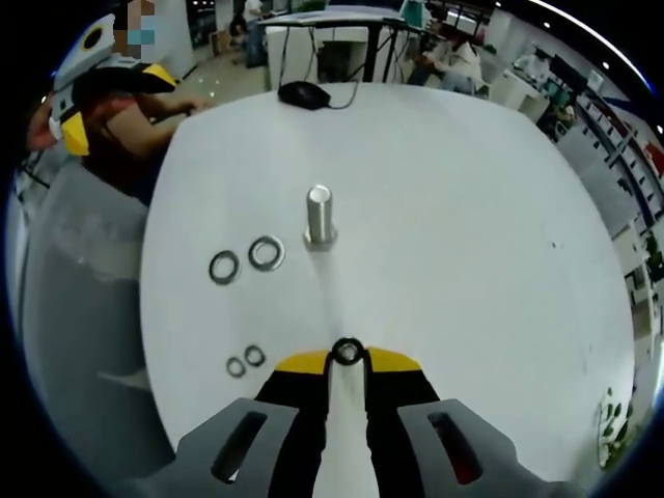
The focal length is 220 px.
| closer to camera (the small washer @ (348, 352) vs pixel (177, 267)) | the small washer @ (348, 352) |
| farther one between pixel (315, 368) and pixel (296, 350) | pixel (296, 350) |
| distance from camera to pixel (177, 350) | 15.5 centimeters |
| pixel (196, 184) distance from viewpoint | 24.1 centimeters |
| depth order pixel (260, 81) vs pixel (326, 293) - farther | pixel (260, 81) |
